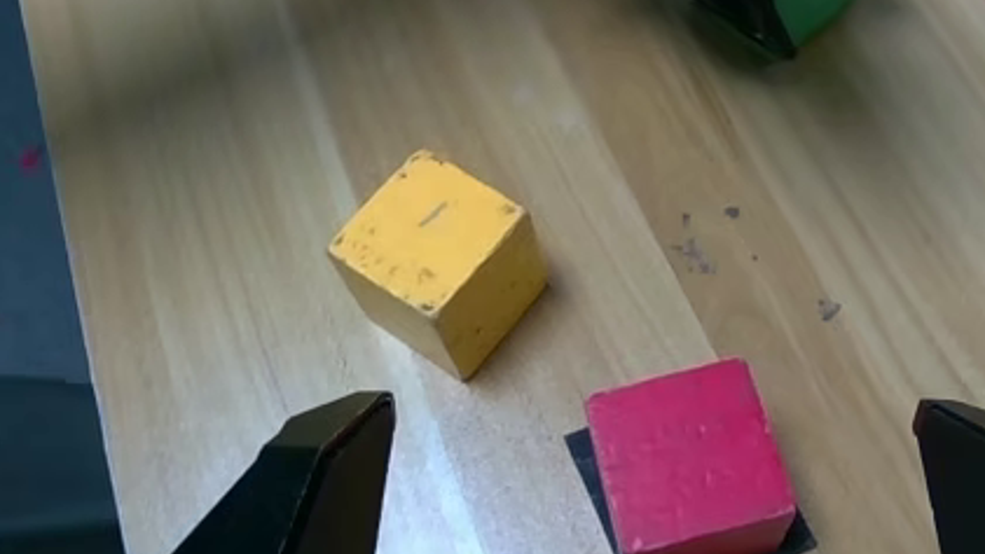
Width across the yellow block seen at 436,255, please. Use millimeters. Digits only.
53
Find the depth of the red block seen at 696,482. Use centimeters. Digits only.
20.8
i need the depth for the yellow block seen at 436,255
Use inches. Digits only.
9.6
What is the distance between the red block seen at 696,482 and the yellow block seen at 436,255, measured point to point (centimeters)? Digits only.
9.2
